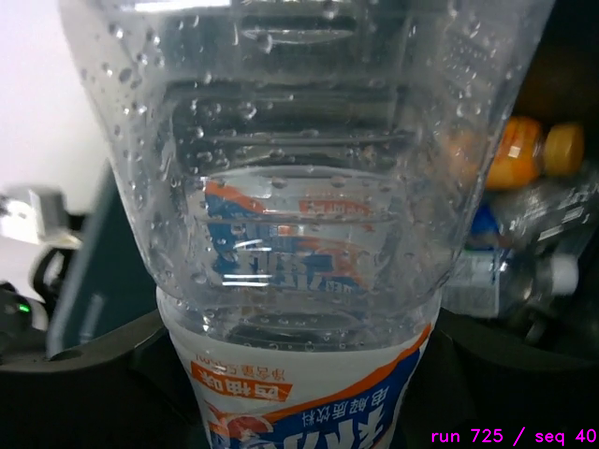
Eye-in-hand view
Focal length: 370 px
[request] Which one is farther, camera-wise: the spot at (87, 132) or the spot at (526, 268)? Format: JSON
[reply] {"value": "spot at (87, 132)"}
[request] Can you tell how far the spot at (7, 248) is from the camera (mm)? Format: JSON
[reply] {"value_mm": 689}
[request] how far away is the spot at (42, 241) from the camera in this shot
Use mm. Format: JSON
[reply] {"value_mm": 300}
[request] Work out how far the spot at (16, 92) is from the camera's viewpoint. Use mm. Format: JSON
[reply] {"value_mm": 571}
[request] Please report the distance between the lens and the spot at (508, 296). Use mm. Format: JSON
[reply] {"value_mm": 289}
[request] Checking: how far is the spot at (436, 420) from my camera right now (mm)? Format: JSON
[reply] {"value_mm": 93}
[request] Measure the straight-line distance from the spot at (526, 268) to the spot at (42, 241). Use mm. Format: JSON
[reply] {"value_mm": 396}
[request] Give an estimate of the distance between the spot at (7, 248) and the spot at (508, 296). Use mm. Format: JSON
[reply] {"value_mm": 829}
